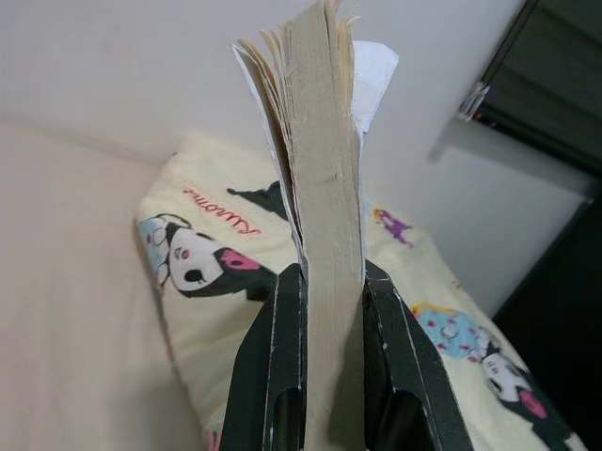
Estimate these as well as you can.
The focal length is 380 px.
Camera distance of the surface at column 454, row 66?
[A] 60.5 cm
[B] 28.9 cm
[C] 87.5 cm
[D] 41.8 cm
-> C
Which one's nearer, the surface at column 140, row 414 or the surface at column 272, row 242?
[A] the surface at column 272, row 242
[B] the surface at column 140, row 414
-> B
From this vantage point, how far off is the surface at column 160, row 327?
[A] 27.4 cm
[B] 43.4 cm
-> B
